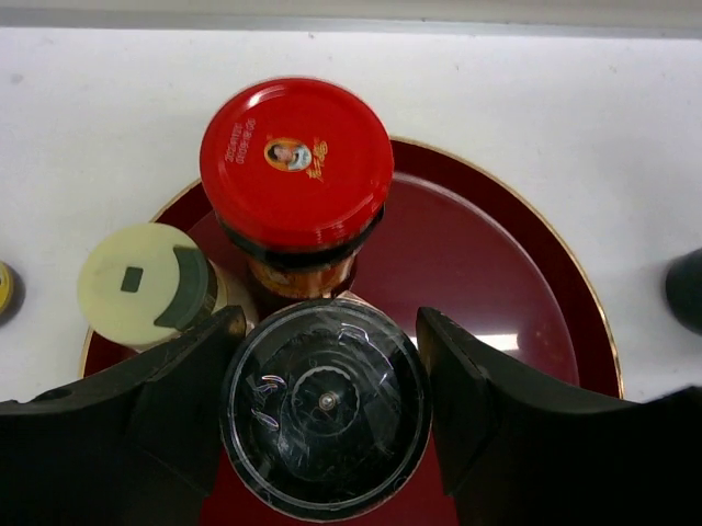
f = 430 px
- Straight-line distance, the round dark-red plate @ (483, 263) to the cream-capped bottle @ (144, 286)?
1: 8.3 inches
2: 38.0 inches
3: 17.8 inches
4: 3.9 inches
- 1
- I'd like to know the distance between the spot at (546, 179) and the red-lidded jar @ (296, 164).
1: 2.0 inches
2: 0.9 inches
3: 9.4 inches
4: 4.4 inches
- 3
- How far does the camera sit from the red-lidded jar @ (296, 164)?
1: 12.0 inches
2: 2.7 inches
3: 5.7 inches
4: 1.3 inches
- 3
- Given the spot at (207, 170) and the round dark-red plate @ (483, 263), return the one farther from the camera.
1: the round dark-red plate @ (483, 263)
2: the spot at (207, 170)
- 1
